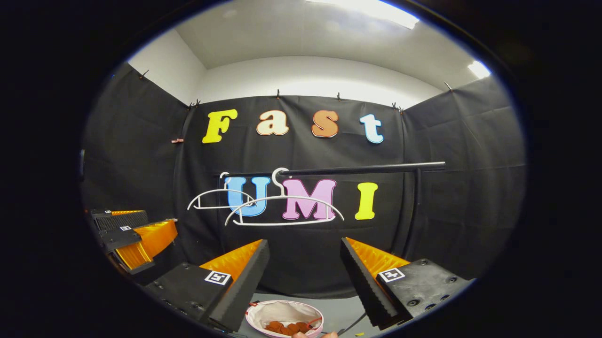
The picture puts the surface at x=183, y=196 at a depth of 89 cm.
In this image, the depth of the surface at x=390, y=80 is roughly 150 cm.
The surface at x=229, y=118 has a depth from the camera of 103 cm.
